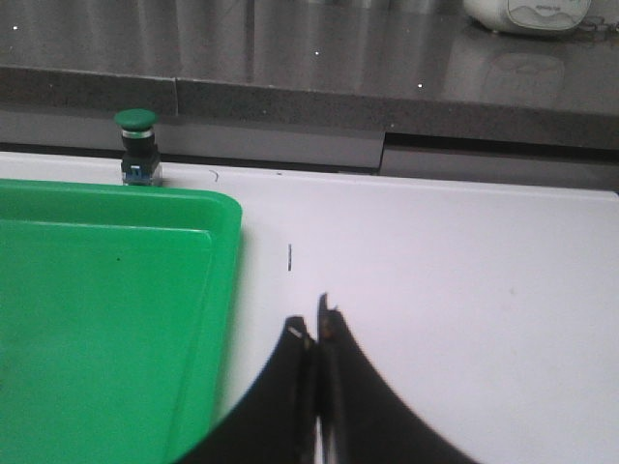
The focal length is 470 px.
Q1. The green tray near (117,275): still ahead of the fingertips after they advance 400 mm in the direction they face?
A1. no

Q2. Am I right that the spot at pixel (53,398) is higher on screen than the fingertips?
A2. no

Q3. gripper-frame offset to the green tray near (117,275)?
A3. left by 147 mm; down by 93 mm; forward by 223 mm

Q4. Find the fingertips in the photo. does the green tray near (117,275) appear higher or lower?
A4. higher

